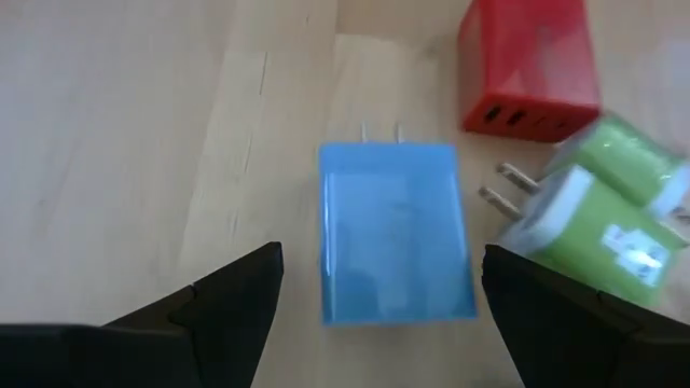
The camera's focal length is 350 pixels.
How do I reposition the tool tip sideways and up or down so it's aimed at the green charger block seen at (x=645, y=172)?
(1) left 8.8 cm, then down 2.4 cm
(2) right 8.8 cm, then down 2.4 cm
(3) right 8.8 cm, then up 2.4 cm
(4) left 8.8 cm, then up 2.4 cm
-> 3
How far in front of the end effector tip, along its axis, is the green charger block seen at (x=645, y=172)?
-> 1.4 cm
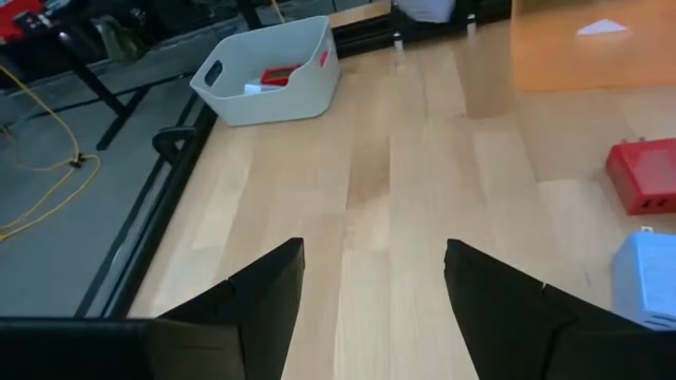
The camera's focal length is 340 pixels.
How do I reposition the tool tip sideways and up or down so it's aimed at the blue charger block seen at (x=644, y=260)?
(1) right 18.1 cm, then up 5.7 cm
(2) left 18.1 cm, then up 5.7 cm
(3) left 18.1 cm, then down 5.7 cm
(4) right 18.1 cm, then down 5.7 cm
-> 4
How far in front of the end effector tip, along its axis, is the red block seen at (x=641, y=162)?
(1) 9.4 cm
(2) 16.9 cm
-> 2
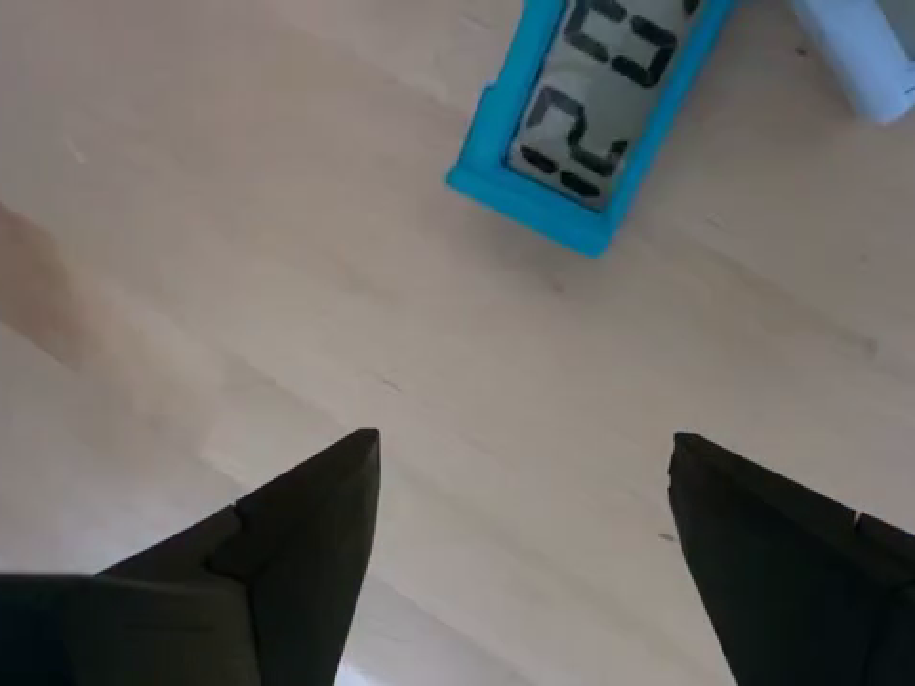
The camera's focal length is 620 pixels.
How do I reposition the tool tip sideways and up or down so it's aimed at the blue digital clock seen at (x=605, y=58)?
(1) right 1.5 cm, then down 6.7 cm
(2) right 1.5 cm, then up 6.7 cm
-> 2
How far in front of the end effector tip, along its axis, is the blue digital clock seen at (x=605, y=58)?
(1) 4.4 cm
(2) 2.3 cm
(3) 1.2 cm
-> 2
